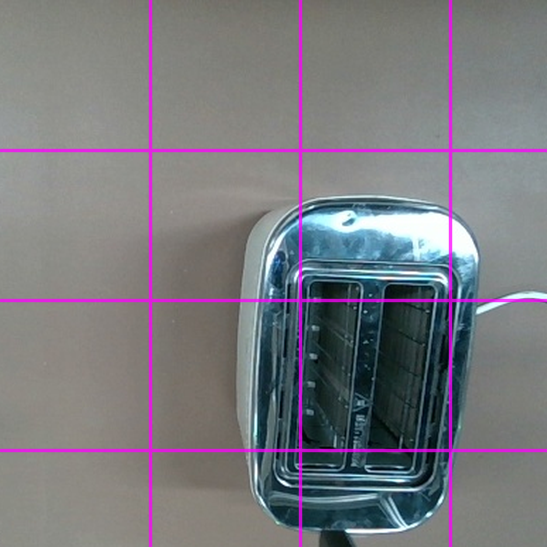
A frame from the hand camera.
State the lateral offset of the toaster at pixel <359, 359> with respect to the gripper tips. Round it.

Right: 13 cm

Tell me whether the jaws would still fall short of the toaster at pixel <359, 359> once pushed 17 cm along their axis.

Yep

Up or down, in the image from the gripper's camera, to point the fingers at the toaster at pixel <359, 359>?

Up

